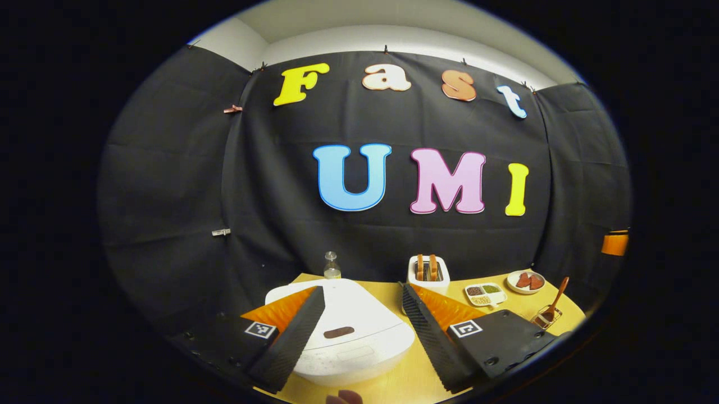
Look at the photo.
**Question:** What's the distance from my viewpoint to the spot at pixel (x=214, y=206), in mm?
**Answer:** 676 mm.

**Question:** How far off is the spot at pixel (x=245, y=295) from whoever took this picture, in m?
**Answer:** 0.761 m.

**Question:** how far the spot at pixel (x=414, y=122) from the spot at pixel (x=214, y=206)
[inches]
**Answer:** 41.3 in.

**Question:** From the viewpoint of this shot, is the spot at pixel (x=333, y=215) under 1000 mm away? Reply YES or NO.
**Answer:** YES.

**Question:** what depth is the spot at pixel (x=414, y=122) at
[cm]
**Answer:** 68.7 cm.

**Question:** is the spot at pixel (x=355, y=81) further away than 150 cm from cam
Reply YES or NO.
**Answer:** NO.

